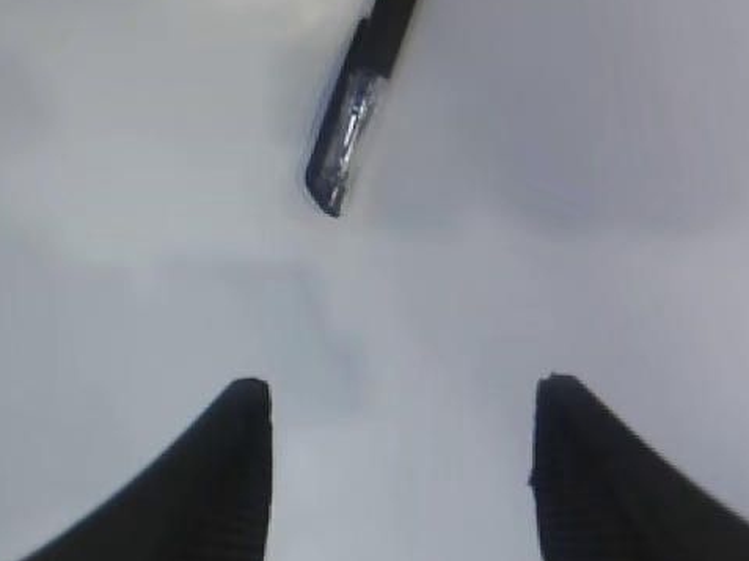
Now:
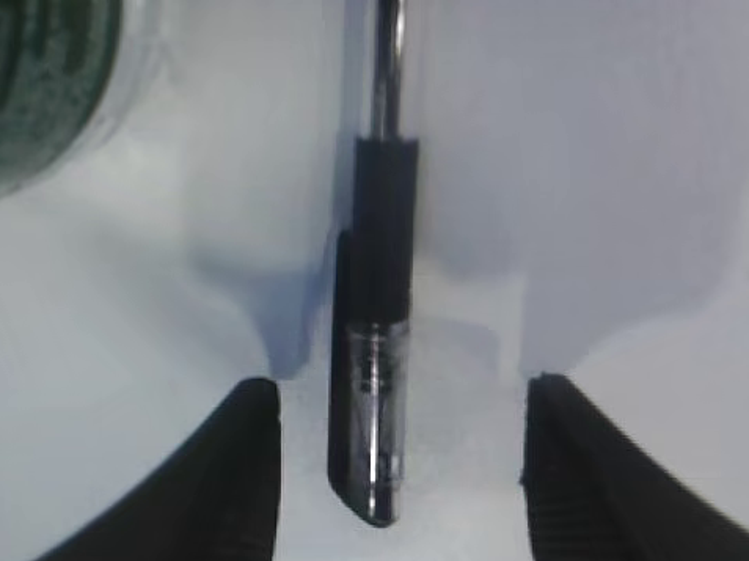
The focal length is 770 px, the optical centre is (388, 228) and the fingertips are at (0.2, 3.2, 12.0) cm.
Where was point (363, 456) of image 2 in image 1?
[336, 161]
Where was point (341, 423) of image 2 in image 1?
[325, 138]
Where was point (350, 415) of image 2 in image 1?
[334, 132]
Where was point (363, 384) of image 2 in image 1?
[353, 110]
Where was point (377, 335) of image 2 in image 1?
[372, 80]
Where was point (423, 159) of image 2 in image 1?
out of view
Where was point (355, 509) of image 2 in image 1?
[317, 199]
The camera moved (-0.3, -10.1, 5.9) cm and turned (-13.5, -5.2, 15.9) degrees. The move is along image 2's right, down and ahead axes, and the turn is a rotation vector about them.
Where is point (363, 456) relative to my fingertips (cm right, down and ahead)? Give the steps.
In image 1: (336, 161)
Lens distortion: small
With the camera's turn undone = (336, 161) rotated by (13.5, 5.2, -15.9) degrees = (362, -18)
Parallax in y = -18 - 456 = -474 px
Pixels from centre = -18 - 228 = -246 px
Depth = (focal length * move down - pixels from centre * move ahead) / parallax = (770 * (-10.1) - (-246) * 5.9) / (-474) = (-7777 - (-1451.4)) / (-474) = -6325.6 / (-474) = 13.3 cm
Right of the camera = (x - centre x) * depth / focal length = (363 - 388) * 13.3 / 770 = -0.4 cm
Down from the camera = (y - centre y) * depth / focal length = (456 - 228) * 13.3 / 770 = 3.9 cm
Offset = (right, down, depth) - fingertips = (-0.4, 3.9, 13.3) - (0.2, 3.2, 12.0) = (-0.6, 0.7, 1.3) cm
Between the fingers? maybe
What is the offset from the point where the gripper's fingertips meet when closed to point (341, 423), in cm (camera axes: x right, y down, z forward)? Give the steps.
In image 1: (325, 138)
Lens distortion: small
With the camera's turn undone = (325, 138) rotated by (13.5, 5.2, -15.9) degrees = (344, -39)
Parallax in y = -39 - 423 = -462 px
Pixels from centre = -39 - 228 = -267 px
Depth = (focal length * move down - pixels from centre * move ahead) / parallax = (770 * (-10.1) - (-267) * 5.9) / (-462) = (-7777 - (-1575.3)) / (-462) = -6201.7 / (-462) = 13.4 cm
Right of the camera = (x - centre x) * depth / focal length = (341 - 388) * 13.4 / 770 = -0.8 cm
Down from the camera = (y - centre y) * depth / focal length = (423 - 228) * 13.4 / 770 = 3.4 cm
Offset = (right, down, depth) - fingertips = (-0.8, 3.4, 13.4) - (0.2, 3.2, 12.0) = (-1.0, 0.2, 1.4) cm
Between the fingers? maybe
